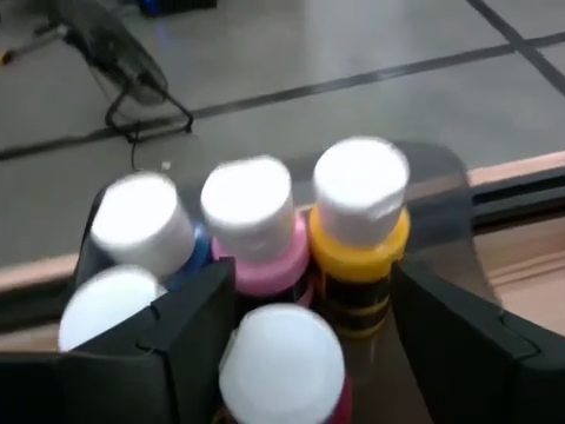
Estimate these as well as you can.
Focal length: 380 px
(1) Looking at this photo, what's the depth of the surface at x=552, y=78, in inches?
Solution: 61
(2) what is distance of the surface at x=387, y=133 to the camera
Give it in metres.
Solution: 1.48
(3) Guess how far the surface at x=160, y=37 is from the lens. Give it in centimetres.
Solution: 216
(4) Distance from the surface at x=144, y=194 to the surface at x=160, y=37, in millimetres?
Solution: 2368
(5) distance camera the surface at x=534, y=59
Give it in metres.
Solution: 1.64
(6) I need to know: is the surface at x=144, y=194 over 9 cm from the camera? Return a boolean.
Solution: True
